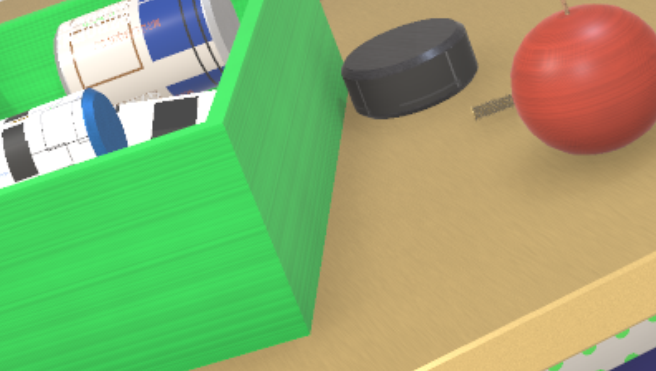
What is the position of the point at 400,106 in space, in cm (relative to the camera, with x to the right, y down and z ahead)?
(4.5, -5.0, 112.3)

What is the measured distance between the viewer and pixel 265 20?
40.10 inches

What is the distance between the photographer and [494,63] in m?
1.16

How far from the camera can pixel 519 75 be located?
3.098ft

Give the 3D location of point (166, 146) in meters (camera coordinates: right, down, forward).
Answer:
(-0.078, -0.019, 0.853)

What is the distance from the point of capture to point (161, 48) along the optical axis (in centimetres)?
111.8

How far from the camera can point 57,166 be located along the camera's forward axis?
948 mm

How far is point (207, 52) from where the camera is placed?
1.12 metres

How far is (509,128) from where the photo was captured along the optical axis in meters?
1.05

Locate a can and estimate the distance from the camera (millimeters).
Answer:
(410, 68), 1112 millimeters

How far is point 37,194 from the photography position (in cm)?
86.8
